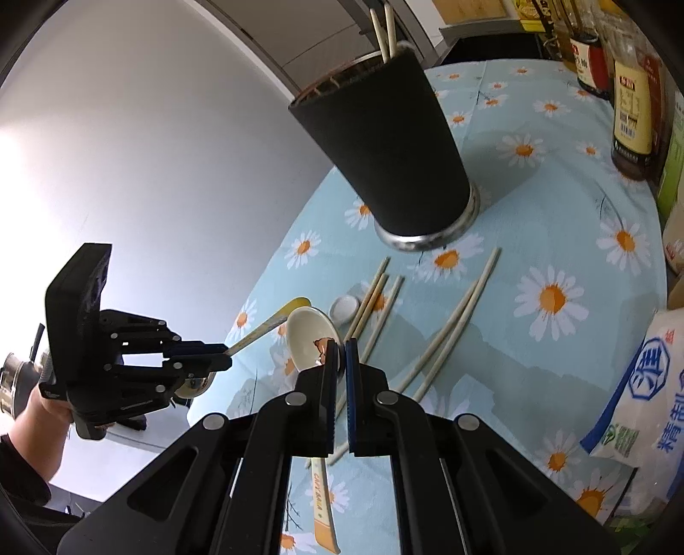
Query: If you stretched a string from pixel (475, 180) straight to pixel (401, 133), how long would it be?
1) 14 cm 2) 31 cm 3) 9 cm 4) 21 cm
Result: 1
Query: How far do you reckon pixel (302, 194) is from pixel (359, 433)?
1) 171 cm 2) 309 cm
Result: 1
Query: Is pixel (471, 173) nearer to the camera than pixel (401, 133), or the other way round?
1) pixel (471, 173) 2) pixel (401, 133)
Result: 2
Query: depth of pixel (475, 180)
1) 206 cm 2) 101 cm 3) 24 cm 4) 49 cm
Result: 3
Query: Is pixel (528, 377) nearer than 8 cm to the camera or not?
1) No 2) Yes
Result: 1
